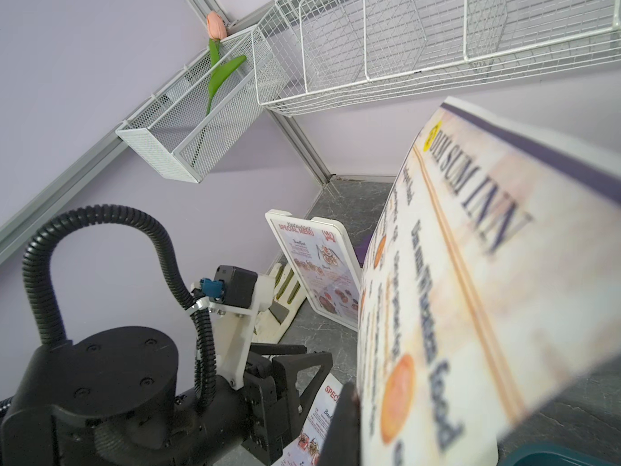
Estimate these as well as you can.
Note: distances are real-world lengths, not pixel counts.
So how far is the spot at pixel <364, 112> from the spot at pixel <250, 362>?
around 505 millimeters

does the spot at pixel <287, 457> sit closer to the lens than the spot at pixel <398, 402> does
no

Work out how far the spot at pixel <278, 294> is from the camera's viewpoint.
around 673 millimeters

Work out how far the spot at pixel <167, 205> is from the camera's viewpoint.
around 644 millimeters

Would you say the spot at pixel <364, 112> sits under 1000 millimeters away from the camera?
yes

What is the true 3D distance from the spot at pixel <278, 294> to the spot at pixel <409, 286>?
around 615 millimeters

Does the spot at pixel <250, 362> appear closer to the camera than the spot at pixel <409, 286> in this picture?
no

